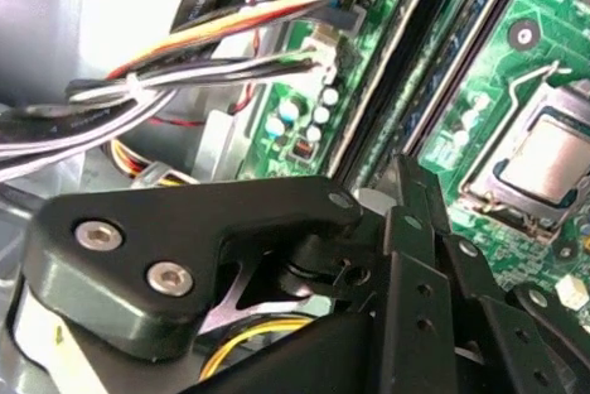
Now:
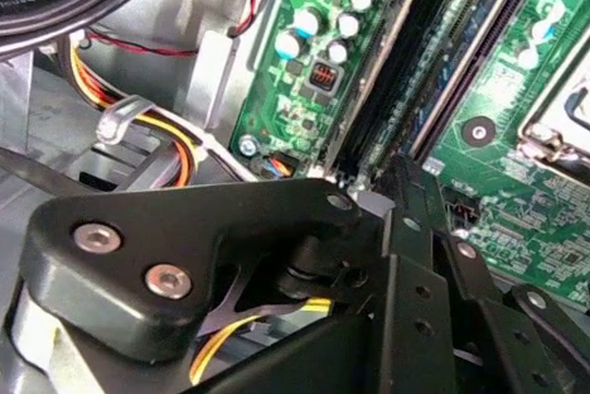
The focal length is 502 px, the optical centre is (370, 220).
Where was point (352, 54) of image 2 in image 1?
[326, 130]
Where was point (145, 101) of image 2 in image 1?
[165, 166]
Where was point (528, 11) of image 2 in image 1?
[461, 101]
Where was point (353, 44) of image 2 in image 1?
[326, 125]
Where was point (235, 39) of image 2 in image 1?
[234, 116]
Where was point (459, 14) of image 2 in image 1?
[407, 104]
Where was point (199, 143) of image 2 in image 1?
hidden
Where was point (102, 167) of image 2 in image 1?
hidden
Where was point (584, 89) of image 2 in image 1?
[506, 159]
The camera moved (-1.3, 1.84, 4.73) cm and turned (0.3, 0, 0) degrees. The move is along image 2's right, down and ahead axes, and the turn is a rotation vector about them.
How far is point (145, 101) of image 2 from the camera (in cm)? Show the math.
In image 1: (165, 166)
Lens distortion: small
Corrected for the turn = (165, 166) rotated by (-0.3, 0, 0) degrees = (165, 169)
Disparity in y = 169 - 101 = 68 px
Pixels from centre = 169 - 220 = -51 px
Depth = (focal length × move down - pixels from centre × move ahead) / disparity = (502 × 1.84 - (-51) × 4.73) / 68 = (923.68 - (-241.23)) / 68 = 1164.91 / 68 = 17.1 cm
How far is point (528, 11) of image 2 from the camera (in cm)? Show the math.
In image 1: (461, 101)
Lens distortion: small
Corrected for the turn = (461, 101) rotated by (-0.3, 0, 0) degrees = (461, 104)
Disparity in y = 104 - 11 = 93 px
Pixels from centre = 104 - 220 = -116 px
Depth = (focal length × move down - pixels from centre × move ahead) / disparity = (502 × 1.84 - (-116) × 4.73) / 93 = (923.68 - (-548.68)) / 93 = 1472.36 / 93 = 15.8 cm
